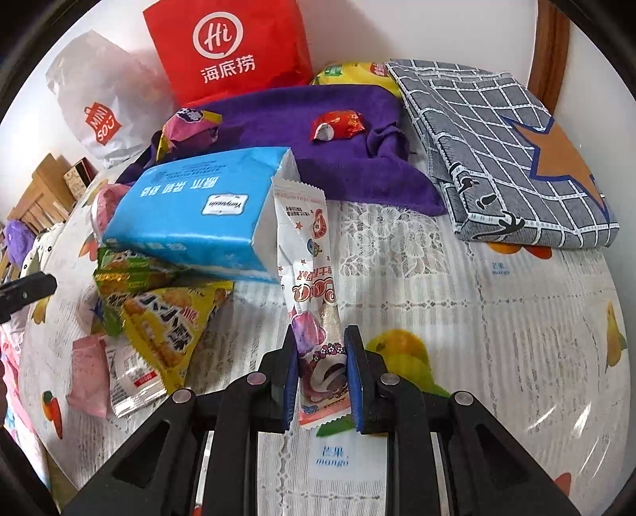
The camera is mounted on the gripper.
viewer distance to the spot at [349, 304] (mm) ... 152
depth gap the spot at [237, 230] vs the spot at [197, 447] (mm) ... 69
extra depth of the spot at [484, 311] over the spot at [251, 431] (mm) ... 83
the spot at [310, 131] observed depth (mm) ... 256
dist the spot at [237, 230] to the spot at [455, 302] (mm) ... 139
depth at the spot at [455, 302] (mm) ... 143
